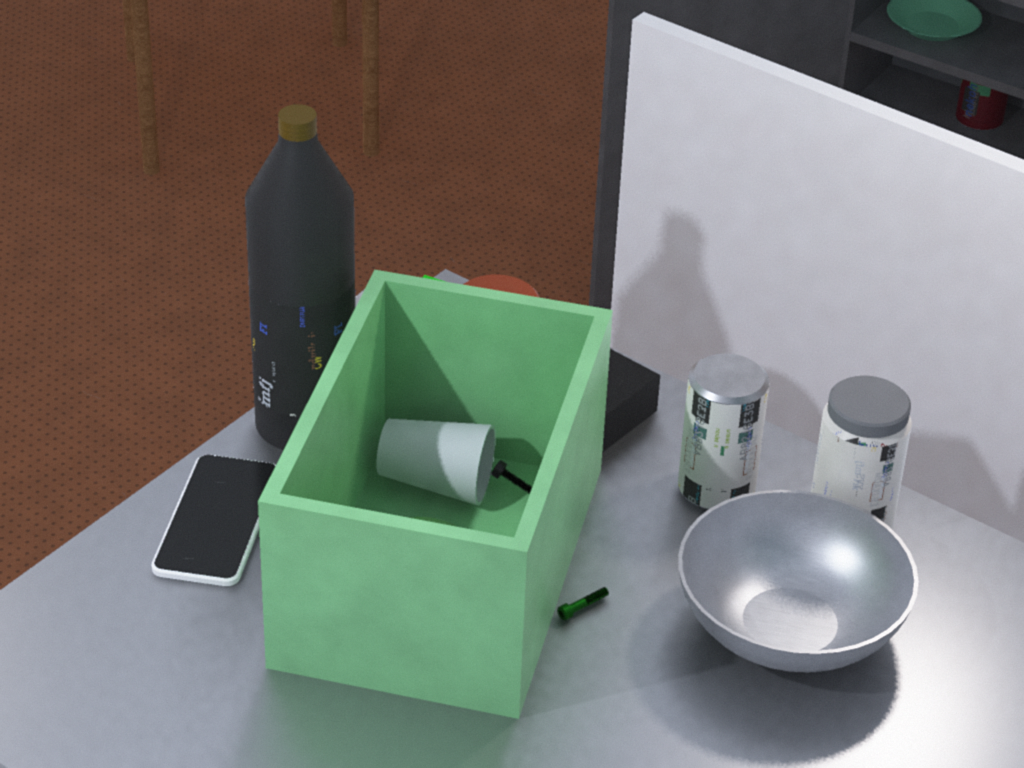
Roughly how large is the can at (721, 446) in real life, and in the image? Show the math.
Real span ≈ 12.8 cm
Opposite edges: (715, 505), (731, 354)
Apparent span = sqrt((731 - 715)^2 + (505 - 354)^2) = 152 px
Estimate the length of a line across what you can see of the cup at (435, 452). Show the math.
Real span ≈ 5.7 cm
Opposite edges: (430, 490), (440, 422)
Apparent span = sqrt((440 - 430)^2 + (490 - 422)^2) = 69 px
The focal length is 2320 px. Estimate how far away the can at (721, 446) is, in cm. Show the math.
Distance from the camera = focal length * real span / apparent span = 2320 * 12.8 / 152 = 195.4 cm
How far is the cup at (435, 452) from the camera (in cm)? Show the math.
Distance from the camera = focal length * real span / apparent span = 2320 * 5.7 / 69 = 191.7 cm
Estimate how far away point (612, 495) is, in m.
1.956
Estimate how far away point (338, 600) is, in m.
1.721
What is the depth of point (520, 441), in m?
1.967
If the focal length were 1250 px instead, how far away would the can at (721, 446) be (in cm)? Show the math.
Distance from the camera = focal length * real span / apparent span = 1250 * 12.8 / 152 = 105.3 cm
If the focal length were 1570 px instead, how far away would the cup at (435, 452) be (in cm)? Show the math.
Distance from the camera = focal length * real span / apparent span = 1570 * 5.7 / 69 = 129.7 cm
